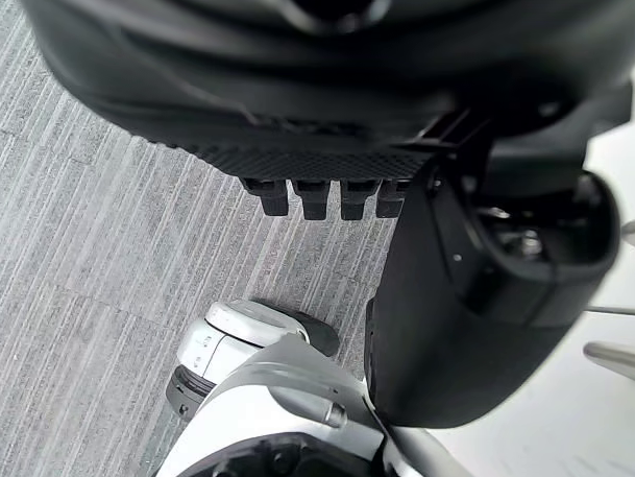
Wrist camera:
Query: is point (623,359) further away than 50 mm from cam
Write 1 for yes and 0 for no.
Result: 1
Query: Camera distance of point (62,148)? Tell me briefly.
Result: Point (62,148) is at a depth of 634 mm.
Query: Need depth of point (504,157) from the camera. Tell me briefly.
Result: Looking through the camera, point (504,157) is about 46 mm away.
Query: how far point (62,148) from point (623,359)
Tell me briefly.
Result: A straight line from point (62,148) to point (623,359) would be 840 mm long.
Query: Between point (234,57) and point (6,333), which is at greater depth? Tell me briefly.
Result: Between point (234,57) and point (6,333), the one lying at greater depth is point (6,333).
Query: Can you tell how far point (140,197) is from the camera? Tell me briefly.
Result: Point (140,197) is at a depth of 625 mm.
Query: For this image, determine the depth of point (233,414). Tell me briefly.
Result: Seen from the camera, point (233,414) lies at a depth of 90 mm.
Query: How much is the distance from point (6,333) to point (140,197)? Tell me briefly.
Result: Point (6,333) and point (140,197) are 360 mm apart.
